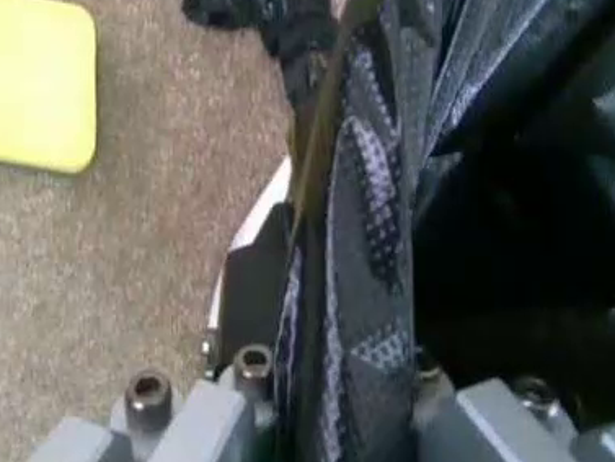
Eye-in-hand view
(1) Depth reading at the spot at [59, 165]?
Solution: Its depth is about 27.1 cm.
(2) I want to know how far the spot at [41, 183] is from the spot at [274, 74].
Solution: About 16.2 cm apart.
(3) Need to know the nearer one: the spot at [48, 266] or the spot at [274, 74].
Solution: The spot at [48, 266].
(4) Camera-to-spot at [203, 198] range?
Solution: Maybe 32.4 cm.
